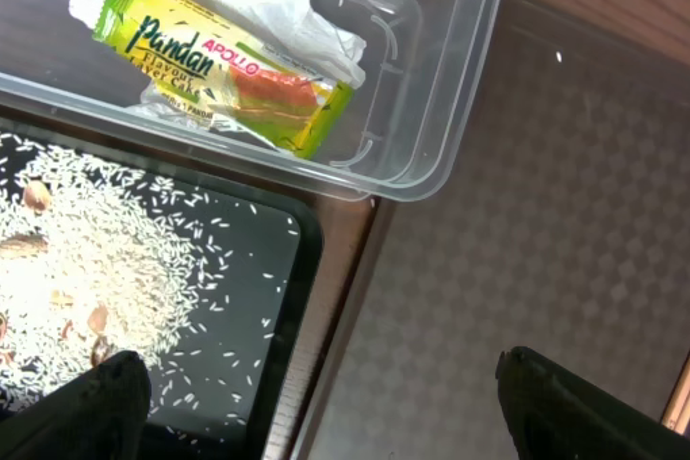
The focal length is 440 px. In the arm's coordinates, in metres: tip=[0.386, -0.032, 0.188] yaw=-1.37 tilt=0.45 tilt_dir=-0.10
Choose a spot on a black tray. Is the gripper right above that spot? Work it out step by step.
Black tray: at (276, 250)
Spot straight below the gripper: (276, 260)
Gap right in the picture ≈ 0.000 m
Gap up in the picture ≈ 0.006 m
Picture right, in the arm's axes = (cos(yaw), sin(yaw)) = (cos(-1.37), sin(-1.37)) = (0.199, -0.980)
Picture up, in the arm's axes = (-sin(yaw), cos(yaw)) = (0.980, 0.199)
Move = gap right × picture right + gap up × picture up = 0.000 × (0.199, -0.980) + 0.006 × (0.980, 0.199) = (0.006, 0.001) m
New position = tip + move = (0.386, -0.032) + (0.006, 0.001) = (0.392, -0.031) m
Length of the move = √(0.006² + 0.001²) = 0.006 m
Lined up (within 0.02 m)? 0.006 < 0.02, so yes
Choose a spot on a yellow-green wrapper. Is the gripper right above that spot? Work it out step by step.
Yellow-green wrapper: at (218, 72)
Spot straight below the gripper: (276, 260)
Gap right in the picture ≈ -0.035 m
Gap up in the picture ≈ 0.110 m
Picture right, in the arm's axes = (cos(yaw), sin(yaw)) = (cos(-1.37), sin(-1.37)) = (0.199, -0.980)
Picture up, in the arm's axes = (-sin(yaw), cos(yaw)) = (0.980, 0.199)
Move = gap right × picture right + gap up × picture up = -0.035 × (0.199, -0.980) + 0.110 × (0.980, 0.199) = (0.101, 0.056) m
New position = tip + move = (0.386, -0.032) + (0.101, 0.056) = (0.487, 0.024) m
Length of the move = √(0.101² + 0.056²) = 0.115 m
Lined up (within 0.02 m)? 0.115 ≥ 0.02, so no
